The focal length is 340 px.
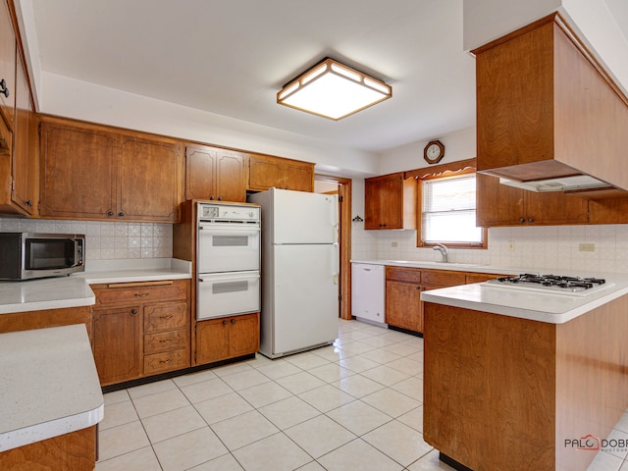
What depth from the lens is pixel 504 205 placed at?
352 centimetres

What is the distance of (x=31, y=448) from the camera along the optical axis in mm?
633

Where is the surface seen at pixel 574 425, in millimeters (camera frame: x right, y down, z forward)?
(1202, 876, 1563)

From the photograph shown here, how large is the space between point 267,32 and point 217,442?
2553 mm

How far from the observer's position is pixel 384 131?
4.07 m

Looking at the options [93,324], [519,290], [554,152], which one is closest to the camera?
[554,152]

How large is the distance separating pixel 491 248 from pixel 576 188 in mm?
1609

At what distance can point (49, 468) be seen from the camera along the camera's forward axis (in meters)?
0.65

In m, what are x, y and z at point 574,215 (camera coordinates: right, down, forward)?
(2.35, -0.18, 3.06)

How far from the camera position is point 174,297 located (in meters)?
2.99

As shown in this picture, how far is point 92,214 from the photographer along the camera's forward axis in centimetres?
287

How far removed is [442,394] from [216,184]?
2740 mm

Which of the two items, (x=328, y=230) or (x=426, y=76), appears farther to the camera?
(x=328, y=230)

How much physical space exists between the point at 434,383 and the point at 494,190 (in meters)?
2.52

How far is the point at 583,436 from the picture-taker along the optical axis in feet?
5.45

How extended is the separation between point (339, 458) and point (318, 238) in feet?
7.32

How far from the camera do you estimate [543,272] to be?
10.4ft

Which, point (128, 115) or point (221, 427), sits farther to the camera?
point (128, 115)

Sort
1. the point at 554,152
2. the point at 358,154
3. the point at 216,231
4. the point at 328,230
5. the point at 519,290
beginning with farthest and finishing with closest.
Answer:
1. the point at 358,154
2. the point at 328,230
3. the point at 216,231
4. the point at 519,290
5. the point at 554,152

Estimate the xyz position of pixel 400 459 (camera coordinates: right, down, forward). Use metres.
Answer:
(0.48, 1.23, 1.87)

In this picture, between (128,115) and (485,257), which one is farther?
(485,257)

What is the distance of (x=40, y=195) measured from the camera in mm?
2656

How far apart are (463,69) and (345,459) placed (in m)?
2.78
